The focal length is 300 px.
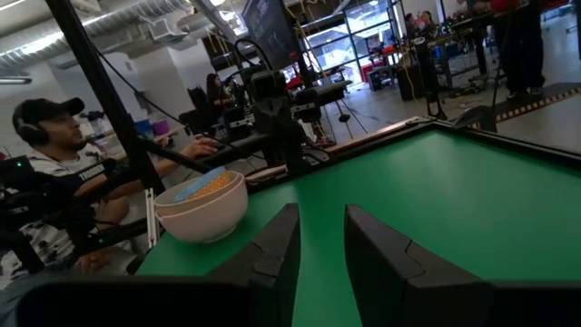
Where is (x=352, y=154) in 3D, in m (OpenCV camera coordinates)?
(0.155, -0.026, 0.756)

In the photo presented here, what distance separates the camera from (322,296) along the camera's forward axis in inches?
13.33

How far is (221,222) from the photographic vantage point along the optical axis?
530mm

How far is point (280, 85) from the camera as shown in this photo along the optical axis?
0.60 meters

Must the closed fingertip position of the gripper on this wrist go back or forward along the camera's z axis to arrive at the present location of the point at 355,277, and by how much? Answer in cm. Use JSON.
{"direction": "back", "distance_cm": 1.9}

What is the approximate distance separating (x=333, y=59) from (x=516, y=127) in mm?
3035

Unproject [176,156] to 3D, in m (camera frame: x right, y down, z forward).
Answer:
(-0.283, -0.020, 0.724)

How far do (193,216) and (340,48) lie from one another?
4958mm

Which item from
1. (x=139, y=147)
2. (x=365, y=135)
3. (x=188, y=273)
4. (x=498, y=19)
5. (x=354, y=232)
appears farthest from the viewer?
(x=498, y=19)

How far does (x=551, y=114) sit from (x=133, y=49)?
17.539 ft

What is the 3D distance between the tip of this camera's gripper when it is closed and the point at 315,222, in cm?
40.8

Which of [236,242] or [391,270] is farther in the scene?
[236,242]

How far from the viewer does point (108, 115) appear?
684mm

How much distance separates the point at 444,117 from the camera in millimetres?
3361

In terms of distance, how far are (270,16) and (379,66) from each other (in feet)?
13.35

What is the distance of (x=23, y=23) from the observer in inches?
130.36

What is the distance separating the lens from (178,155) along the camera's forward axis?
728 millimetres

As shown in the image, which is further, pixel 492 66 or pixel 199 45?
pixel 199 45

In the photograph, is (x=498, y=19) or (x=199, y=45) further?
(x=199, y=45)

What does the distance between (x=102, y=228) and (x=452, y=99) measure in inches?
164.56

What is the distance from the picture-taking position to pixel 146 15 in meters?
4.01

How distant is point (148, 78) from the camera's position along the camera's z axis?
4.69 meters

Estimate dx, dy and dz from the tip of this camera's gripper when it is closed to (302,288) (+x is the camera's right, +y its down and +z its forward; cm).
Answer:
(0.3, 13.3, 25.4)

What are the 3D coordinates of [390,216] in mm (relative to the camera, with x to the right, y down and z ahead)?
(149, 78, 445)

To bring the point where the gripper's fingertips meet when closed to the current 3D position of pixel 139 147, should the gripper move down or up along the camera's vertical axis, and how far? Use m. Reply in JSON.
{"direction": "up", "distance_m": 0.060}

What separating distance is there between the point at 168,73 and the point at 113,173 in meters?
4.45

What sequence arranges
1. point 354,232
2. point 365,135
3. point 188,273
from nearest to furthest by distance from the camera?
1. point 354,232
2. point 188,273
3. point 365,135
